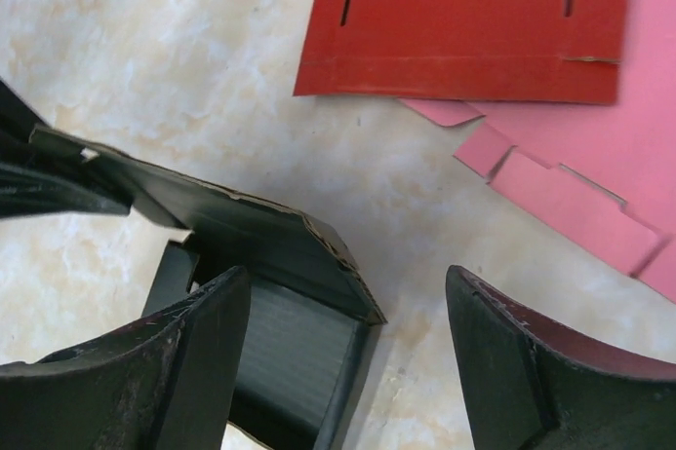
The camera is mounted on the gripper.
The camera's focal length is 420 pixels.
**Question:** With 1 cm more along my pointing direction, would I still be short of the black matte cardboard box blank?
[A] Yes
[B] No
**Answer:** [A]

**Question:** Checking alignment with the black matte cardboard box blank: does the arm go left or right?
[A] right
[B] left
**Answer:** [B]

